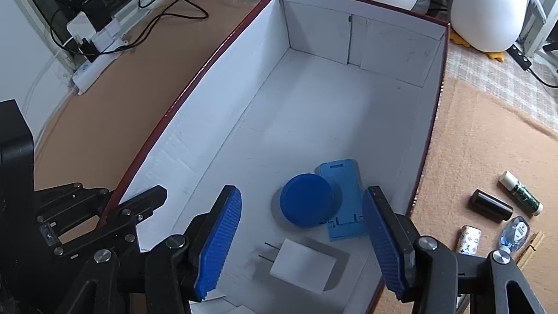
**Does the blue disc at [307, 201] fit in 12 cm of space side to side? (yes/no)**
yes

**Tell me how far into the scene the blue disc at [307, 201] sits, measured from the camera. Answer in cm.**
The depth is 22.9 cm.

